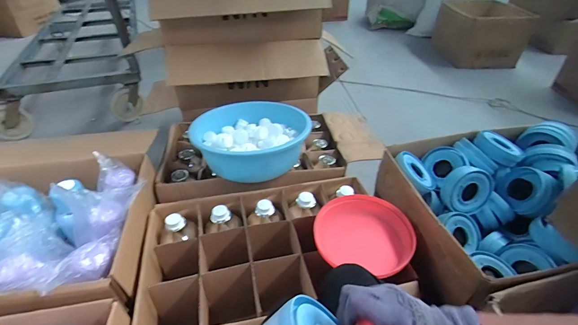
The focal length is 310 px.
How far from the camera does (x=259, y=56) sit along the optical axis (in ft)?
3.742

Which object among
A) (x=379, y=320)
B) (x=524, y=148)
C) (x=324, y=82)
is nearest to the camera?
(x=379, y=320)

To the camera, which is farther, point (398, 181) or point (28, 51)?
point (28, 51)

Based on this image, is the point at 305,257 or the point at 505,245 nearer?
the point at 305,257

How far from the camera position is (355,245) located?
72.7 centimetres

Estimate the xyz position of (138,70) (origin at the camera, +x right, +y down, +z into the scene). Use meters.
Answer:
(-0.752, -0.460, 1.551)

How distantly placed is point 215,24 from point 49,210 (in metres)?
0.773

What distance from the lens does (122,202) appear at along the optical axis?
78.9cm

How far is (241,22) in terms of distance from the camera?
1.090 m

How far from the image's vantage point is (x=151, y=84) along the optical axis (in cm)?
159.8

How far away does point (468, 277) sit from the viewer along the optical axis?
601 mm

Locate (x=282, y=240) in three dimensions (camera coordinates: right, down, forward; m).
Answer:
(-0.018, 0.216, 0.852)

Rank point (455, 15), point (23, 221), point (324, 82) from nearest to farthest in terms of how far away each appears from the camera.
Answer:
point (23, 221) < point (324, 82) < point (455, 15)

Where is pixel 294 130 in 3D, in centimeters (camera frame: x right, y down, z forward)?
(1.7, -10.7, 102.8)

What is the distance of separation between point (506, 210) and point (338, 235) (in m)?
0.489

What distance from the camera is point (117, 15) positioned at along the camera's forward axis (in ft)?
4.251

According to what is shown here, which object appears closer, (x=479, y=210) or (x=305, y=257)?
(x=305, y=257)

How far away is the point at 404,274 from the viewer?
2.328ft

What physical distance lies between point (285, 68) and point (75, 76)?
3.718ft

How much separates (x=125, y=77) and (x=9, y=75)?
55.3 centimetres

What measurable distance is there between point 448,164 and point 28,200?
1193mm

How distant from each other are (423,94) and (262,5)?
1.496 metres

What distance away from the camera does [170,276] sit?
2.730 feet
